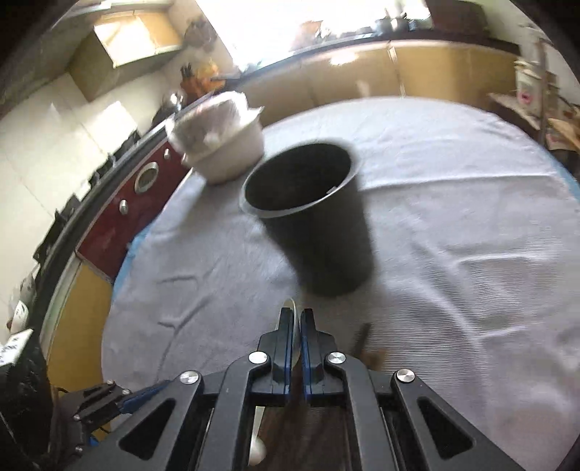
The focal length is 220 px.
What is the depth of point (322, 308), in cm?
18.2
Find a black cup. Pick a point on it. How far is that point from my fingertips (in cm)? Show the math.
Where the fingertips would meet: at (295, 317), depth ≈ 12.9 cm
Black cup: at (303, 193), depth ≈ 16.7 cm
Forward = object depth − fingertip depth = 16.7 − 12.9 = 3.8 cm
Right of the fingertips ≈ 0.6 cm
Down from the fingertips ≈ -8.4 cm
Straight-line distance = √(forward² + right² + down²) = √(3.8² + 0.6² + (-8.4)²) = 9.2 cm
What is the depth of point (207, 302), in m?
0.238
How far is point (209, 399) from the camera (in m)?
0.064
